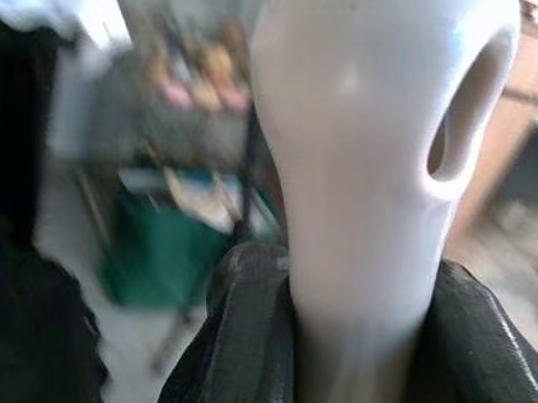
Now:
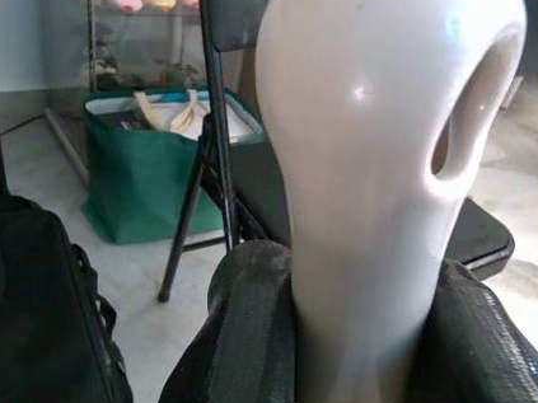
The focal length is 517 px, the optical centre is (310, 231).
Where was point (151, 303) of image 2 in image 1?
[146, 371]
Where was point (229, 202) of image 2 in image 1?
hidden
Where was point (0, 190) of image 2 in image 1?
[29, 244]
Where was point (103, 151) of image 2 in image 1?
[128, 222]
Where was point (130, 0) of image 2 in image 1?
[180, 97]
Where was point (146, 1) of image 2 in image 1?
[195, 100]
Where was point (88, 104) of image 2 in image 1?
[121, 175]
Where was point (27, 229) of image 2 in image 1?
[47, 286]
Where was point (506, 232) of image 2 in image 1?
hidden
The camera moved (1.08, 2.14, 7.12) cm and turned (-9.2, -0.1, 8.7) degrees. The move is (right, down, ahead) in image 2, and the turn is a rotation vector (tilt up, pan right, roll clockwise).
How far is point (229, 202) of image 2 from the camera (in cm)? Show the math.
In image 1: hidden, so can't triangulate
Depth ≈ 69.2 cm
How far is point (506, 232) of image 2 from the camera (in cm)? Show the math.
In image 1: hidden, so can't triangulate
Depth ≈ 81.2 cm
